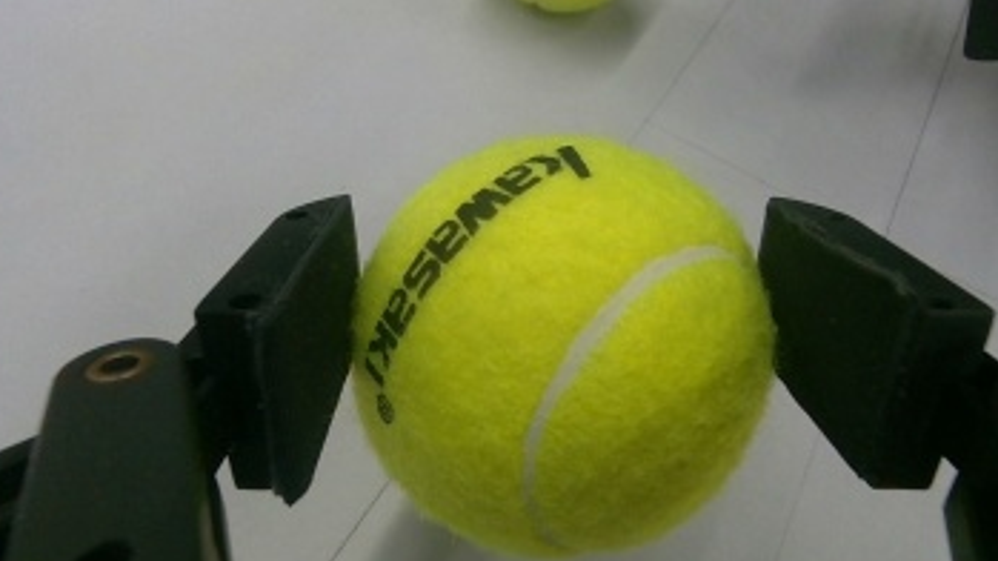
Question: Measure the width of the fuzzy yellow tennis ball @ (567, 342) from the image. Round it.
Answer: 0.05 m

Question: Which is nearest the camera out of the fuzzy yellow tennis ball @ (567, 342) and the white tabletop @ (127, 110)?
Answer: the fuzzy yellow tennis ball

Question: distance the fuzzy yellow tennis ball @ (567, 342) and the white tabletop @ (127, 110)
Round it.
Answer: 0.20 m

